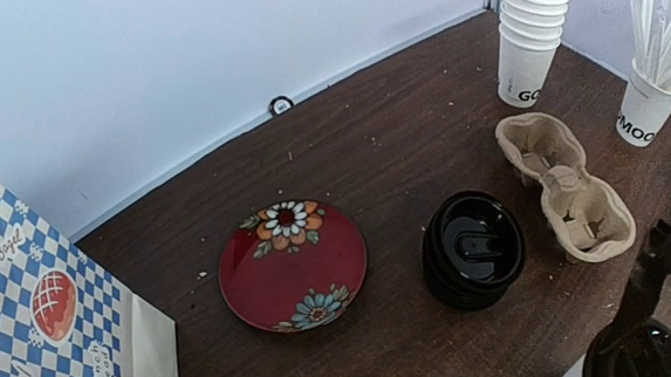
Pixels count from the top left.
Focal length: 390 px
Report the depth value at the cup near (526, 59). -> 17.2 in.
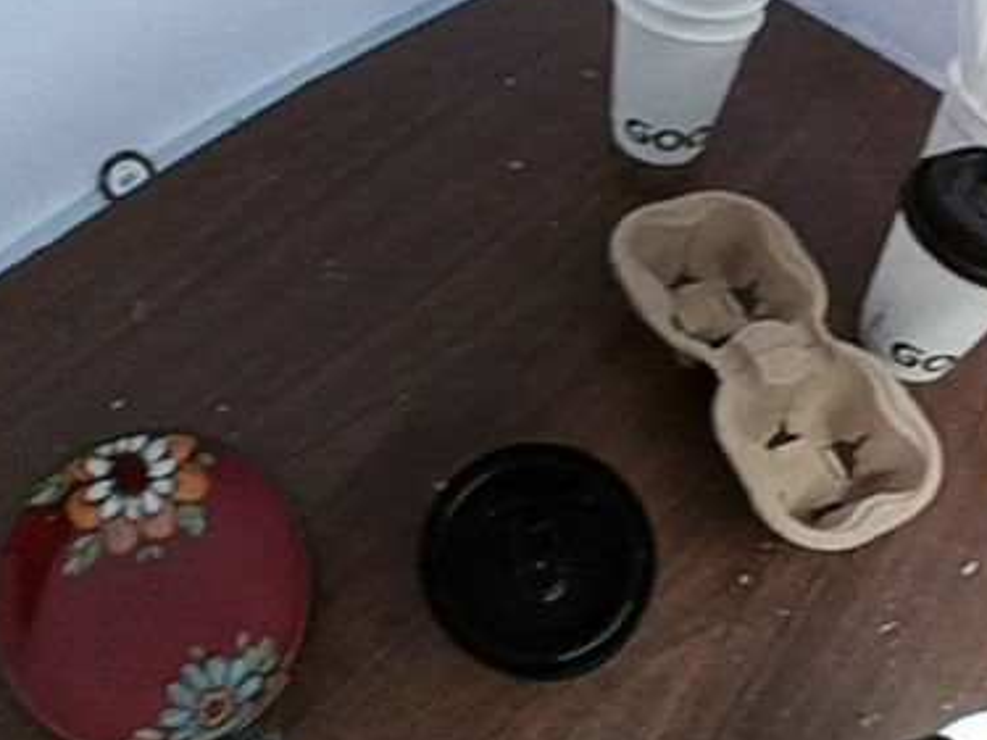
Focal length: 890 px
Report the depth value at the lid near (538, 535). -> 13.5 in.
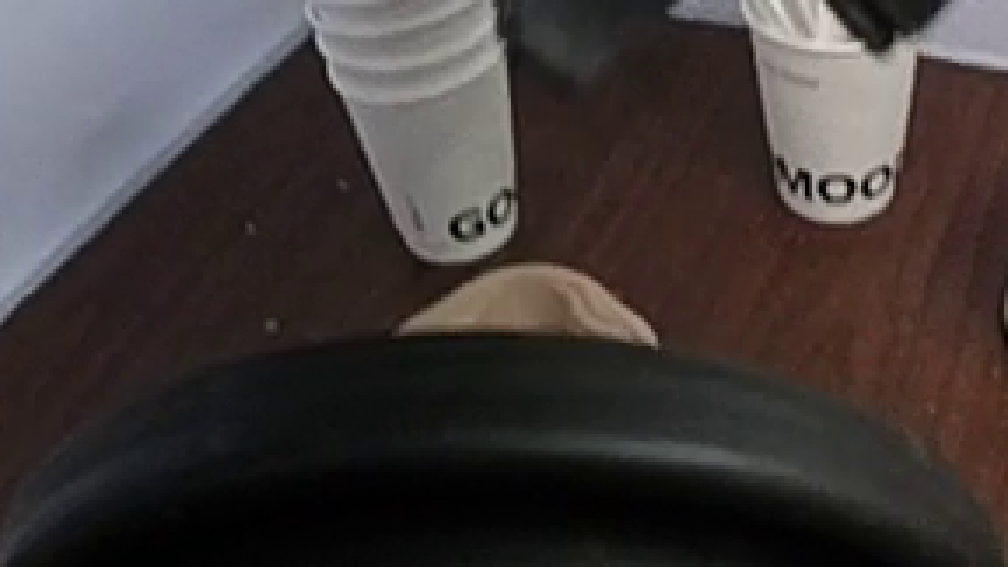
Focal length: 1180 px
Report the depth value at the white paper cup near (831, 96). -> 20.2 in.
